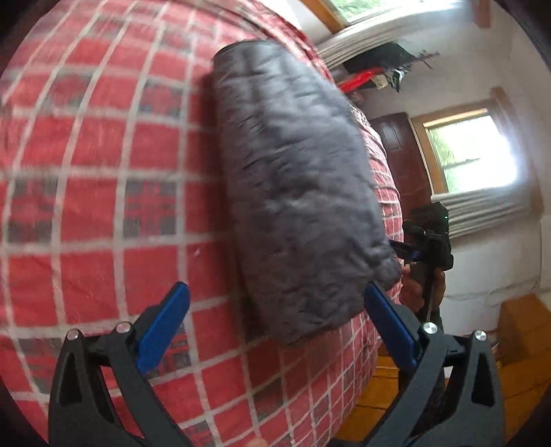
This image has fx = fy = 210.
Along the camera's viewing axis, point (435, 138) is 80.1 inches out.
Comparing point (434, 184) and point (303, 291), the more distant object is point (434, 184).
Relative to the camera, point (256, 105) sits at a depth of 6.2 inches.
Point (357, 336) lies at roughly 13.5 inches from the camera.
